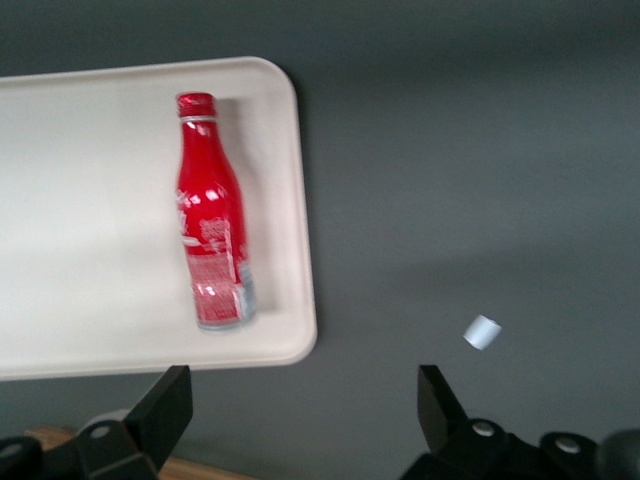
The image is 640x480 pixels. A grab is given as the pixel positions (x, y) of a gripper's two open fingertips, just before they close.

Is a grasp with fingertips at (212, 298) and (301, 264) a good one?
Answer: No

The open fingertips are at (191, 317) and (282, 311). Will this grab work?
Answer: No

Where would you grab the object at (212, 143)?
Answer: [[172, 213], [263, 216]]

